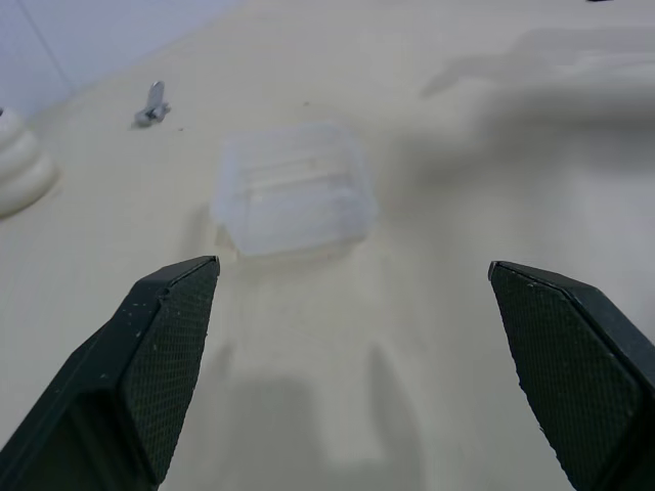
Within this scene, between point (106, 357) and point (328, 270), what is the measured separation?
192 mm

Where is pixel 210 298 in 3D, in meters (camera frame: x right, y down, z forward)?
(-0.028, 0.012, 0.098)

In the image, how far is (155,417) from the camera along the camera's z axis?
0.067 meters

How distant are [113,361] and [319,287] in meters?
0.183

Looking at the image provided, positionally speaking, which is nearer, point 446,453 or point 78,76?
point 446,453

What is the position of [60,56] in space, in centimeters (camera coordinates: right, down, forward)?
(-34.5, -24.7, 51.5)

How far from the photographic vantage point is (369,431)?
0.174m

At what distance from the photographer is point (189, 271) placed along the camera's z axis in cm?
8.6

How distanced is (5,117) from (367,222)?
326 mm

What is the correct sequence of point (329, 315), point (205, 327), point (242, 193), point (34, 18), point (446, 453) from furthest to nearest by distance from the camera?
point (34, 18) > point (242, 193) > point (329, 315) > point (446, 453) > point (205, 327)

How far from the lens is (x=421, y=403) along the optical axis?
0.177 m

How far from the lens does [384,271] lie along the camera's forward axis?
240mm

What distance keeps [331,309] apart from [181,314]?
0.155 metres

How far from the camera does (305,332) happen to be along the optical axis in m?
0.219

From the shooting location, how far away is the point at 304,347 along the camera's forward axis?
21.3 cm

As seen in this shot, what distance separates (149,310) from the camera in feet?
0.226

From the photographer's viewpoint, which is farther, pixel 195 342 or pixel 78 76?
pixel 78 76

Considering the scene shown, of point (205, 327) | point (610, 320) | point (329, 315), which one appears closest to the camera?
point (610, 320)

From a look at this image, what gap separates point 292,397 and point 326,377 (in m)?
0.019

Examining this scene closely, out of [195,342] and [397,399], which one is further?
[397,399]

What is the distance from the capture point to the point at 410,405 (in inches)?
7.01

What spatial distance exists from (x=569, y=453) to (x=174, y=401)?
7.1 cm

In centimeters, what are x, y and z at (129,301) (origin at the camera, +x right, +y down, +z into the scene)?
(-3.5, 1.0, 7.0)
